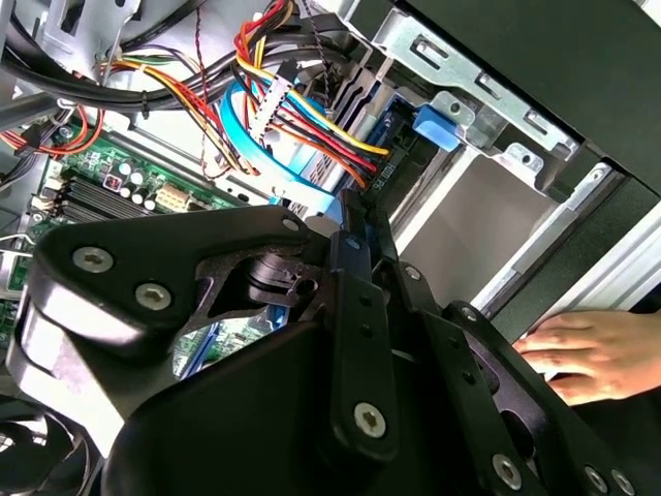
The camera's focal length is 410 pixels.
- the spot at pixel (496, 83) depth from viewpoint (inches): 5.2
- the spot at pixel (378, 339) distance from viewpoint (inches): 3.3
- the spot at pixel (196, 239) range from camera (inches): 3.5
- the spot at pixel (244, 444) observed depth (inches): 2.4
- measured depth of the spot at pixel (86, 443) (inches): 13.3
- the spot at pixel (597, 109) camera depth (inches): 5.3
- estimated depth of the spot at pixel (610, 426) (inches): 19.8
